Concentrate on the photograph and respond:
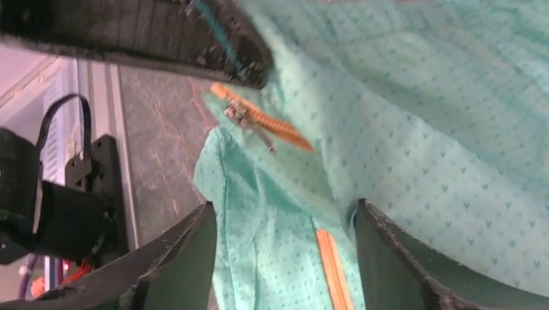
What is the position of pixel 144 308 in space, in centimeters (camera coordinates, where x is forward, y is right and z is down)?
(7.7, -2.3, 2.8)

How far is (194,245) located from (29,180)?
0.26m

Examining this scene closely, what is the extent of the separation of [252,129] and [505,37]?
7.16 inches

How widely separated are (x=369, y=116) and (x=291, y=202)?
0.467ft

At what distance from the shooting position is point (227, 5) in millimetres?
136

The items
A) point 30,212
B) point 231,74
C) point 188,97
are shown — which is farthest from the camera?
point 188,97

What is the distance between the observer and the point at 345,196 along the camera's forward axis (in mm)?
152

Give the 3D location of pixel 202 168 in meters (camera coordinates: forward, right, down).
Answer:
(0.320, -0.053, 0.010)

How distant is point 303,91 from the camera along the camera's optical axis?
145mm

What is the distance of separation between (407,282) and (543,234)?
9.9cm

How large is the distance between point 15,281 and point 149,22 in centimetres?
42.3

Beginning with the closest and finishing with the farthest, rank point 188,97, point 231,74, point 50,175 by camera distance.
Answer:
1. point 231,74
2. point 188,97
3. point 50,175

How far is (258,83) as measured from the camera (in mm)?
147

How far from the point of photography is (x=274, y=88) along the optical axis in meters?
0.15

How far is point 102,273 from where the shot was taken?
88 millimetres

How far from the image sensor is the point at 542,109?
8.78 inches

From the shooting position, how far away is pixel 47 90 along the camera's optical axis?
0.57 meters

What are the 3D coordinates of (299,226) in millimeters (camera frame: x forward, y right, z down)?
(285, 17, 48)

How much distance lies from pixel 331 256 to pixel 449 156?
12.8 centimetres

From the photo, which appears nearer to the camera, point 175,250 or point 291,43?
point 175,250

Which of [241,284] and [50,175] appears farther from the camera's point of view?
[50,175]

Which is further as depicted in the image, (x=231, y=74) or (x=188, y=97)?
(x=188, y=97)

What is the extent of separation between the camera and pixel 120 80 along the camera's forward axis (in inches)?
19.22
